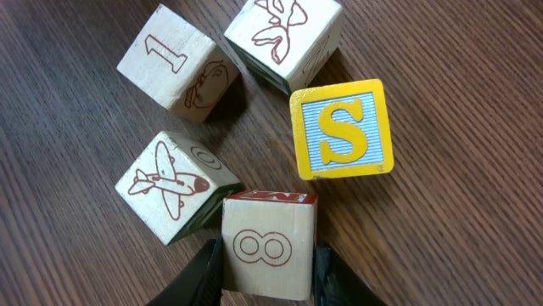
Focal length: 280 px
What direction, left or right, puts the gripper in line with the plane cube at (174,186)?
Pretty sure it's left.

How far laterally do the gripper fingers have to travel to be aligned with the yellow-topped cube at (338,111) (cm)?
For the yellow-topped cube at (338,111): 2.2 centimetres right.

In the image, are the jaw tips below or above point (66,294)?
The jaw tips appear above point (66,294) in the image.

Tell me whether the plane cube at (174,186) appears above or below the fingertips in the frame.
In the frame, the plane cube at (174,186) is above the fingertips.

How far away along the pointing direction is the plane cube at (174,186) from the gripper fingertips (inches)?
Approx. 0.5 inches.

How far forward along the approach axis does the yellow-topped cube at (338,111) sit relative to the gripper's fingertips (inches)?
Approx. 0.6 inches.

